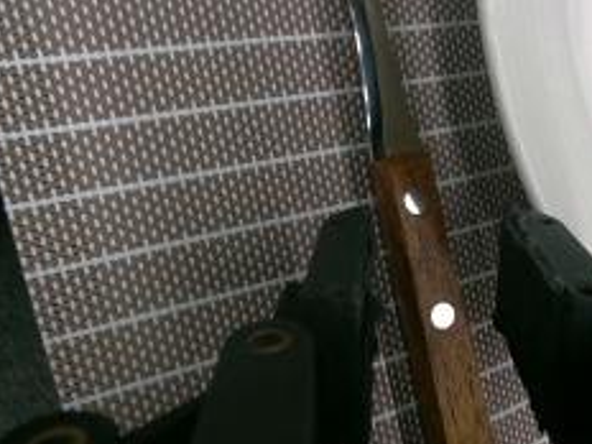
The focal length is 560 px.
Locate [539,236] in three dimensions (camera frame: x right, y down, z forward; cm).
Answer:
(3.7, 0.2, 8.1)

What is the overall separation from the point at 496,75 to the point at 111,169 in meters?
0.074

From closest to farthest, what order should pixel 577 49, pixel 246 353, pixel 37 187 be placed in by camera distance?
pixel 246 353
pixel 37 187
pixel 577 49

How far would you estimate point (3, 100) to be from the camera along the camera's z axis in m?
0.107

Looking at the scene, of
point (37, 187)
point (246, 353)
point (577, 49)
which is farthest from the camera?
point (577, 49)

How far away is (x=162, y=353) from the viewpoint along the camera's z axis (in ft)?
0.384

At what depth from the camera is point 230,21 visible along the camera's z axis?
0.117 metres

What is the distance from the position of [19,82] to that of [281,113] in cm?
4.8

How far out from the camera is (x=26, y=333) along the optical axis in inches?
25.26

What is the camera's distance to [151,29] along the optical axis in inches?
4.46

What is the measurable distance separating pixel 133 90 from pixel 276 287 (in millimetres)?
49

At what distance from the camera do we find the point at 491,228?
0.137 meters

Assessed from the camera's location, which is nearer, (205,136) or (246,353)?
(246,353)

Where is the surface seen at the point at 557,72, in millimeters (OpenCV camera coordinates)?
(52, -30, 104)

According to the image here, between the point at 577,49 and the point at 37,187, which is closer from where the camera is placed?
the point at 37,187

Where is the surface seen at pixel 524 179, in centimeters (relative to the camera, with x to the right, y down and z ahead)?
(4.2, -0.8, 9.8)

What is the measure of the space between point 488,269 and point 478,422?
0.123ft

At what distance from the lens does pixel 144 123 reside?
0.374 feet

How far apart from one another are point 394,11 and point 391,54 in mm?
11

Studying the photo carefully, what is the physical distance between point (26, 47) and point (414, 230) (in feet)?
0.267

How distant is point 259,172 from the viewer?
12.0 cm

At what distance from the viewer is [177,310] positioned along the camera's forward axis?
117 mm
